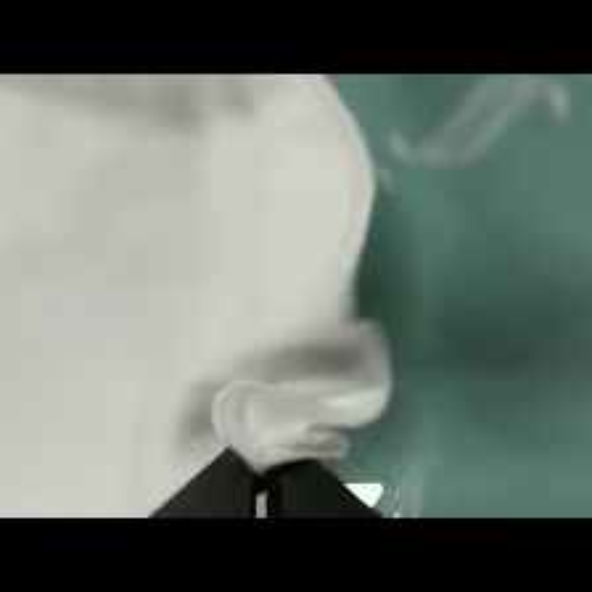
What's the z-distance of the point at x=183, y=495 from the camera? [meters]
0.141

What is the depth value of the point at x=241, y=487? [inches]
5.8

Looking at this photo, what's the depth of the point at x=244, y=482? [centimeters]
15.1

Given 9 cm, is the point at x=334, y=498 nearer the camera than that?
No

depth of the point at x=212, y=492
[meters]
0.142

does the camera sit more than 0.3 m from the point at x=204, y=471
No

